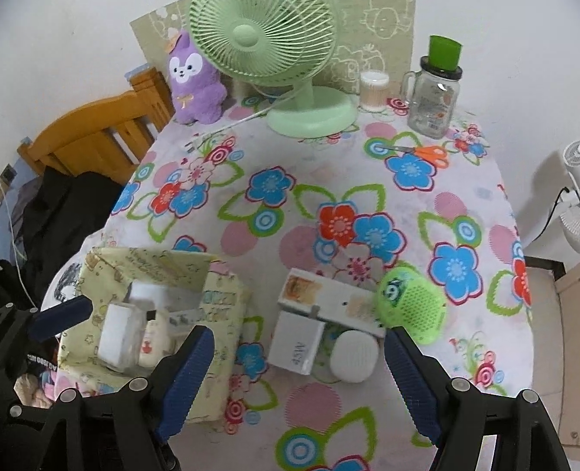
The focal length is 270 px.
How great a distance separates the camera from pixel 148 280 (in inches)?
11.96

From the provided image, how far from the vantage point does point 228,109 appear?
1.812 feet

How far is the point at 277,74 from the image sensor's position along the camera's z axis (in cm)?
32.7

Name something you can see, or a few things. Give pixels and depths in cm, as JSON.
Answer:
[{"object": "small white box", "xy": [294, 346], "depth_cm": 24.5}, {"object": "green brush", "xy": [410, 305], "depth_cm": 25.6}, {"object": "white round case", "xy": [354, 355], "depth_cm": 24.4}, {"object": "long white box", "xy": [322, 297], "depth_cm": 27.8}, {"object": "pale yellow fabric box", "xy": [218, 302], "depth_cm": 22.9}]

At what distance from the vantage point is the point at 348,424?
219mm

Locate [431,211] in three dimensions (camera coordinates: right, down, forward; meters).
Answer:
(0.198, -0.037, 0.336)

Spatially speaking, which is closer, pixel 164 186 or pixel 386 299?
pixel 386 299

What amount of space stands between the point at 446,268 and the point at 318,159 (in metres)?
0.255

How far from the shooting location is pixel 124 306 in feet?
0.909

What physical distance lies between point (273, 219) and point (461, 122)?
444 mm

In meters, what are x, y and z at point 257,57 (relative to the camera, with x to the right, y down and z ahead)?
(-0.044, -0.238, 0.296)

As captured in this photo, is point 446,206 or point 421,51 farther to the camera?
point 421,51

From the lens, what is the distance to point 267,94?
19.83 inches

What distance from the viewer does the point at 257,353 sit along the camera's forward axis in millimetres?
275

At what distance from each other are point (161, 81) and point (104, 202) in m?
0.528

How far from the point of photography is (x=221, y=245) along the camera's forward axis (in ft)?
1.172

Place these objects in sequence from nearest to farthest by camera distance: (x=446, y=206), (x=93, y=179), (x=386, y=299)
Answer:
(x=386, y=299), (x=446, y=206), (x=93, y=179)

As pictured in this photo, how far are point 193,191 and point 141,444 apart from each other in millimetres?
420
